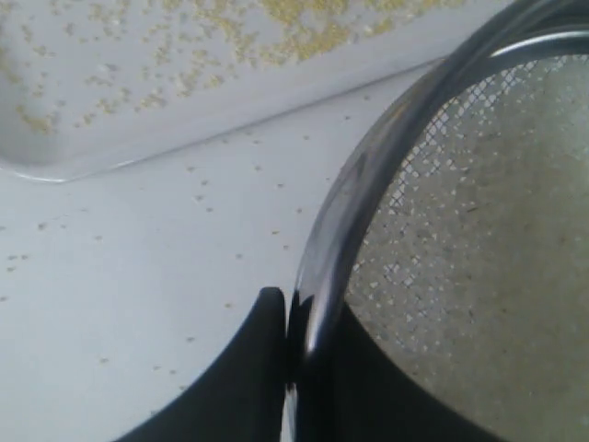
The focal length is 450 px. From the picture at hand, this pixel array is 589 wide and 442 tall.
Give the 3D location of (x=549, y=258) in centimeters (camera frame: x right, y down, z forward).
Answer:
(7.9, 1.8, 14.1)

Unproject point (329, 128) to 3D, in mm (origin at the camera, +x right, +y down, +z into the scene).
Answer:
(15, -30, 186)

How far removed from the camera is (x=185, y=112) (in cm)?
17.3

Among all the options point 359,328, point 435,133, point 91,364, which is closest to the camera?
point 359,328

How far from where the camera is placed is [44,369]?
0.169m

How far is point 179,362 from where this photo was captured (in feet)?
0.581

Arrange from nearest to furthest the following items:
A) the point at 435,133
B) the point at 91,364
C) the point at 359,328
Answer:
the point at 359,328 < the point at 435,133 < the point at 91,364

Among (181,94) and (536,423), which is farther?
(181,94)

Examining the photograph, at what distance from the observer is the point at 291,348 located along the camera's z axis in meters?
0.089

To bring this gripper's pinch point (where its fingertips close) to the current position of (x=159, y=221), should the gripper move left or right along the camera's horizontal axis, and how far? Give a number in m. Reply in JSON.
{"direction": "left", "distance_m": 0.054}

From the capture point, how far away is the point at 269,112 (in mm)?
177

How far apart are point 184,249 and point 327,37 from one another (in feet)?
0.327

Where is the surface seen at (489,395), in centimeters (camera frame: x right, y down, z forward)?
(5.8, 5.8, 13.6)

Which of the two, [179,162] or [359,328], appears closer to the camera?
[359,328]

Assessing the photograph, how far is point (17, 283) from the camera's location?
16.8cm

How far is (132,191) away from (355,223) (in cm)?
11.6

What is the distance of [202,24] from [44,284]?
114 mm

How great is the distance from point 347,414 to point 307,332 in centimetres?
2.4

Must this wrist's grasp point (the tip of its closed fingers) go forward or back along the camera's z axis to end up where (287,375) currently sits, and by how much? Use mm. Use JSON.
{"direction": "back", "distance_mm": 43}

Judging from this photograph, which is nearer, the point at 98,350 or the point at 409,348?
the point at 409,348

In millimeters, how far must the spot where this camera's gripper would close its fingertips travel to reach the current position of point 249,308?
66

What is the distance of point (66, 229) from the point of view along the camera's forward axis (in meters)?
0.172

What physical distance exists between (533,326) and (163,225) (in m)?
0.133

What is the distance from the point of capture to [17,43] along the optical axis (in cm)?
16.9

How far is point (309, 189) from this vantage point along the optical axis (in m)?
0.185

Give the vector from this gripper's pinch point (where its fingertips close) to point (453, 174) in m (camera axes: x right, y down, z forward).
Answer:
(0.044, -0.039, 0.011)
